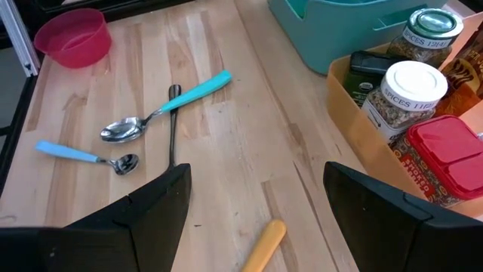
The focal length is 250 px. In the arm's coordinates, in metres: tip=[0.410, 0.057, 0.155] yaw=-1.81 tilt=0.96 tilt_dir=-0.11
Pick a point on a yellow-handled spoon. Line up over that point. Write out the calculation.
Yellow-handled spoon: at (259, 245)
Going straight down, the gripper lands at: (279, 243)
Error right in the image ≈ -0.019 m
Error up in the image ≈ -0.002 m
Image right, in the arm's axes = (cos(yaw), sin(yaw)) = (cos(-1.81), sin(-1.81)) = (-0.237, -0.972)
Image up, in the arm's axes = (-sin(yaw), cos(yaw)) = (0.972, -0.237)
Move = error right * image right + error up * image up = -0.019 * (-0.237, -0.972) + (-0.002) * (0.972, -0.237) = (0.003, 0.019) m
Goal = tip + move = (0.410, 0.057) + (0.003, 0.019) = (0.413, 0.076) m
Distance to move = sqrt(0.003^2 + 0.019^2) = 0.019 m
Lined up before the move (within 0.02 m)? 0.019 < 0.02, so yes
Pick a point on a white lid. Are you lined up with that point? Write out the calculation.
White lid: at (411, 79)
Going straight down, the gripper lands at: (279, 243)
Error right in the image ≈ 0.117 m
Error up in the image ≈ 0.101 m
Image right, in the arm's axes = (cos(yaw), sin(yaw)) = (cos(-1.81), sin(-1.81)) = (-0.237, -0.972)
Image up, in the arm's axes = (-sin(yaw), cos(yaw)) = (0.972, -0.237)
Move = error right * image right + error up * image up = 0.117 * (-0.237, -0.972) + 0.101 * (0.972, -0.237) = (0.070, -0.138) m
Goal = tip + move = (0.410, 0.057) + (0.070, -0.138) = (0.480, -0.081) m
Distance to move = sqrt(0.070^2 + (-0.138)^2) = 0.155 m
Lined up (within 0.02 m)? 0.155 >= 0.02, so no
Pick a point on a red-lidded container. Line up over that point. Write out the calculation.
Red-lidded container: at (445, 143)
Going straight down, the gripper lands at: (279, 243)
Error right in the image ≈ 0.137 m
Error up in the image ≈ 0.056 m
Image right, in the arm's axes = (cos(yaw), sin(yaw)) = (cos(-1.81), sin(-1.81)) = (-0.237, -0.972)
Image up, in the arm's axes = (-sin(yaw), cos(yaw)) = (0.972, -0.237)
Move = error right * image right + error up * image up = 0.137 * (-0.237, -0.972) + 0.056 * (0.972, -0.237) = (0.022, -0.146) m
Goal = tip + move = (0.410, 0.057) + (0.022, -0.146) = (0.432, -0.089) m
Distance to move = sqrt(0.022^2 + (-0.146)^2) = 0.148 m
Lined up before the move (within 0.02 m)? 0.148 >= 0.02, so no
